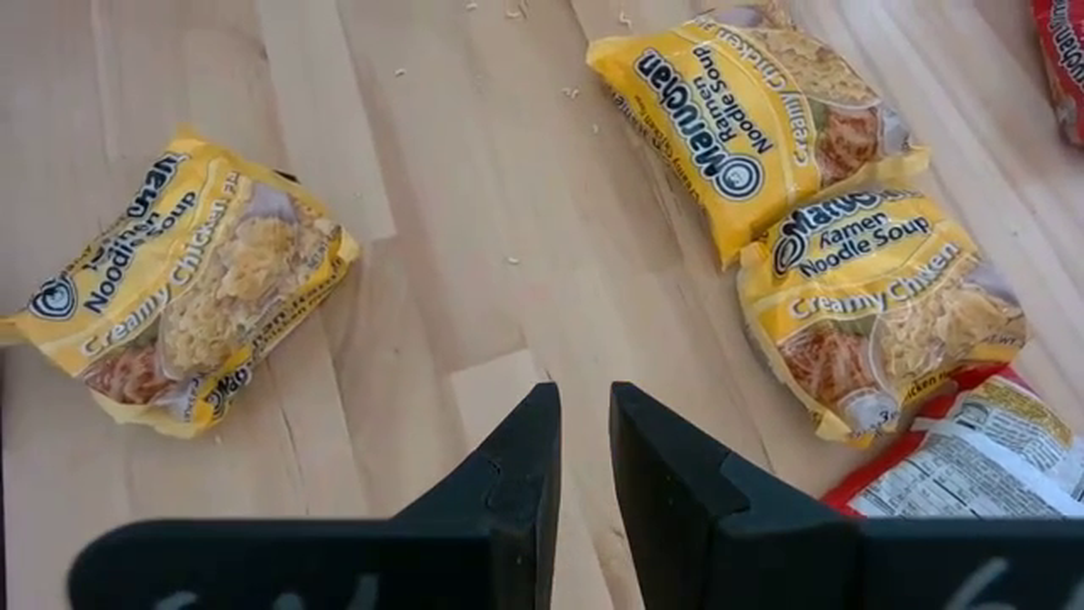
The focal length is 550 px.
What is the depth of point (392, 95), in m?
0.315
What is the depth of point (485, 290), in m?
0.280
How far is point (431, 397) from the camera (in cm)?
26.2
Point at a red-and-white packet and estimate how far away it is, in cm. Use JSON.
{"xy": [984, 463], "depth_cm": 22.5}
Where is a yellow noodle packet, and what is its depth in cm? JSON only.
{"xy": [160, 319], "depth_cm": 23.1}
